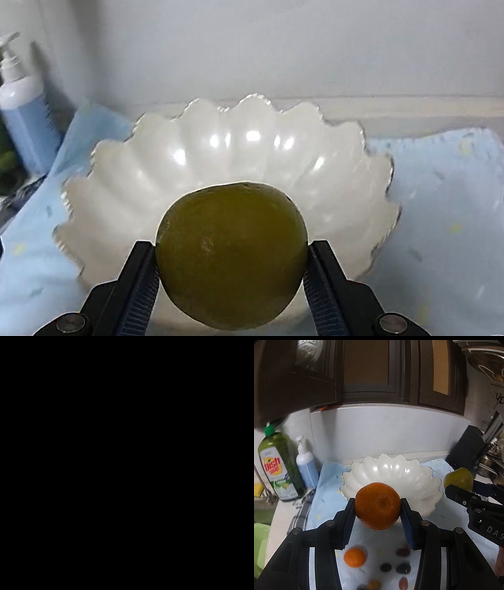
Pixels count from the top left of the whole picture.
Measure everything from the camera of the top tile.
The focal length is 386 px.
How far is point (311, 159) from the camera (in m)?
0.38
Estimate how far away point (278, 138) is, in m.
0.41
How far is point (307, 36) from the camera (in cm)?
39.4
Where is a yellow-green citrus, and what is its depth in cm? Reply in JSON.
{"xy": [232, 254], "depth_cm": 10.0}
